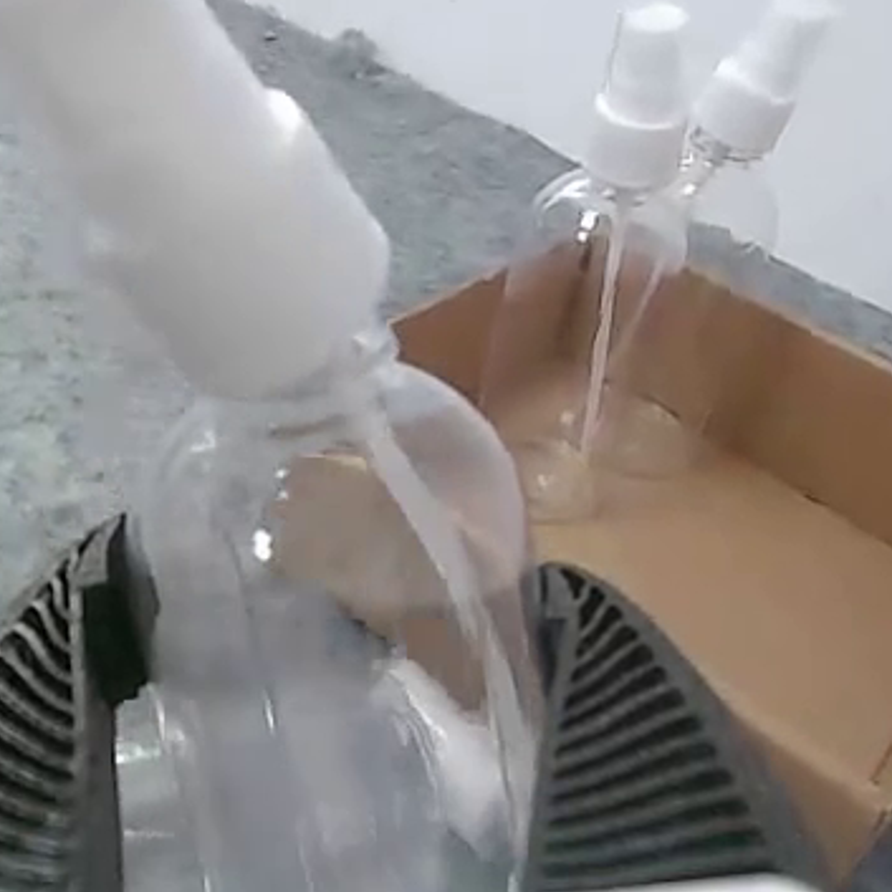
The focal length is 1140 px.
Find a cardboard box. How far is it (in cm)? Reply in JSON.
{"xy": [840, 564], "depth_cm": 33.7}
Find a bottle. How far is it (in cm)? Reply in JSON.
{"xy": [605, 216], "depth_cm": 28.3}
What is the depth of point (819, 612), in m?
0.320
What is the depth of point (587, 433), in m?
0.334
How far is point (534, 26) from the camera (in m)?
0.550
